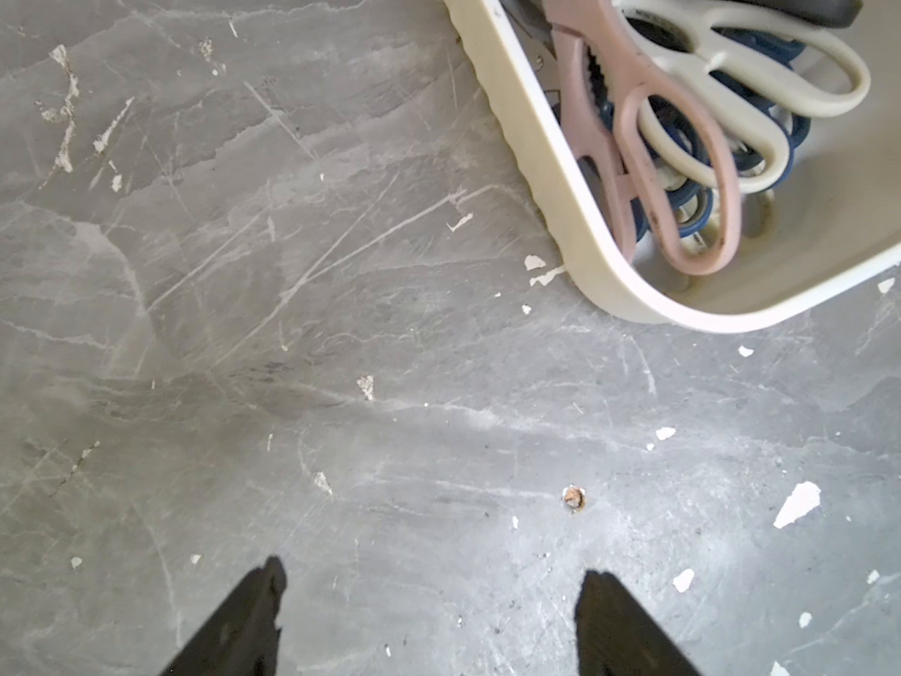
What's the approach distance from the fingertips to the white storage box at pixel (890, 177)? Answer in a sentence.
Moving straight along its axis, the tool tip reaches the level of the white storage box at pixel (890, 177) after 0.141 m.
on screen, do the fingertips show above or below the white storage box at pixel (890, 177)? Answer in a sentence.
In the camera image, the fingertips are below the white storage box at pixel (890, 177).
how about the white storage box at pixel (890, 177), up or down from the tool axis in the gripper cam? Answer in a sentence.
To face the white storage box at pixel (890, 177) head-on, the arm should shift in its camera frame up.
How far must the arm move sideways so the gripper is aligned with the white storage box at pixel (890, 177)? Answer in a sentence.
With respect to the gripper tips, the lateral displacement of the white storage box at pixel (890, 177) is 0.191 m to the right.
